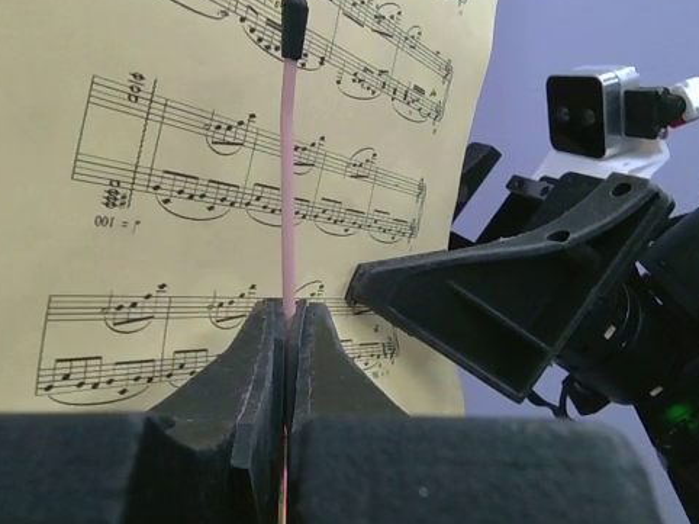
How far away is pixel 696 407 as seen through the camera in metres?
0.295

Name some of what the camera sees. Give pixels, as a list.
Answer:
- pink rod (289, 151)

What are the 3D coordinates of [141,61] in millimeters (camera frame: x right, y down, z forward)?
(-50, -48, 133)

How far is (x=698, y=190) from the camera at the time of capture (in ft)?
1.909

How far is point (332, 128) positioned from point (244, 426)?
0.456ft

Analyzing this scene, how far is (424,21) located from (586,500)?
21.1 centimetres

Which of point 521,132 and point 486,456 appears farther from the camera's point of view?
point 521,132

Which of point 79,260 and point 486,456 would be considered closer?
point 486,456

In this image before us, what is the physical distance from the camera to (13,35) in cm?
11.0

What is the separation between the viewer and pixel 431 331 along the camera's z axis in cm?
22.0

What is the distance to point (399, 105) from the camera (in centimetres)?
21.6

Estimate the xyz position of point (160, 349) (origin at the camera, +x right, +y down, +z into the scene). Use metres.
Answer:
(-0.051, 0.023, 0.150)

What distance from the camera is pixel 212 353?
0.164 m

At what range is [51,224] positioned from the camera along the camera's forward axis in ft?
0.402

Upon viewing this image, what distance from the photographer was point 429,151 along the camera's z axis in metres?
0.239

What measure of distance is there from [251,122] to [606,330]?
203 mm

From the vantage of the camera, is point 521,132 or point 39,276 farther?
point 521,132

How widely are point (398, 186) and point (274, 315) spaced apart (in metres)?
0.115
